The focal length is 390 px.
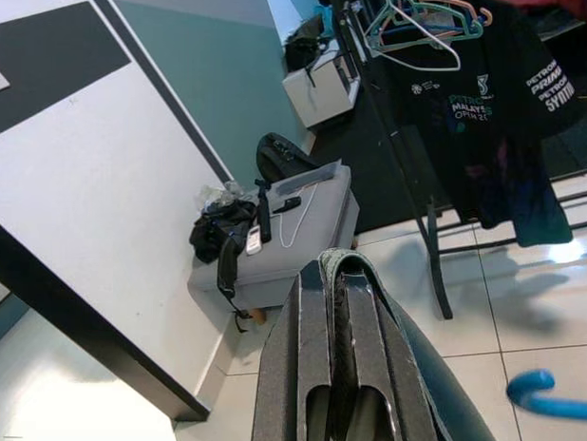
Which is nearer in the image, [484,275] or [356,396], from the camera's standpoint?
[356,396]

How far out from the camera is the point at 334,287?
0.09m

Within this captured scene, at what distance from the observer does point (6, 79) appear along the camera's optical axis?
89.2 cm

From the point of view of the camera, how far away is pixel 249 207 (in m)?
1.22

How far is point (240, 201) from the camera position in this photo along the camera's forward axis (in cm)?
122.5

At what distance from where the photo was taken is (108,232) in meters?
1.02

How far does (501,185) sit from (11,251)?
109.6cm

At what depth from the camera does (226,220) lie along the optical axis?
117.0cm

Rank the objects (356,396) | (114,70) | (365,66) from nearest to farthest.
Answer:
1. (356,396)
2. (365,66)
3. (114,70)

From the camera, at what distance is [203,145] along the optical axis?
1425mm

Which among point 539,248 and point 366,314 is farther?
point 539,248

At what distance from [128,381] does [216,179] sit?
72.1 centimetres

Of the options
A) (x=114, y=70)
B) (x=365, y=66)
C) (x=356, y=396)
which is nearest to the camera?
(x=356, y=396)

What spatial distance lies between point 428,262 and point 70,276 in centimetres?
98.8

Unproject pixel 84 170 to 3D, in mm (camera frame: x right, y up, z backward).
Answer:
(-541, 129, -1003)

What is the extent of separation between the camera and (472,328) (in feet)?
3.17

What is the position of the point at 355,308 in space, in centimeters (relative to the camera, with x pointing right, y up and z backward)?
(1.3, -1.8, -8.0)

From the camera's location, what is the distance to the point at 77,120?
3.342ft

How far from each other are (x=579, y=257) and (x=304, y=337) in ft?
3.79

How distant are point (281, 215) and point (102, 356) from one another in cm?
62.5

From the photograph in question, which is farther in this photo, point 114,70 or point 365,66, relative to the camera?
point 114,70

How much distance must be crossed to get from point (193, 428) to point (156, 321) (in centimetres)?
34.4

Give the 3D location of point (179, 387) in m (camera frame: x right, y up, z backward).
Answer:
(-0.315, -0.464, -1.073)
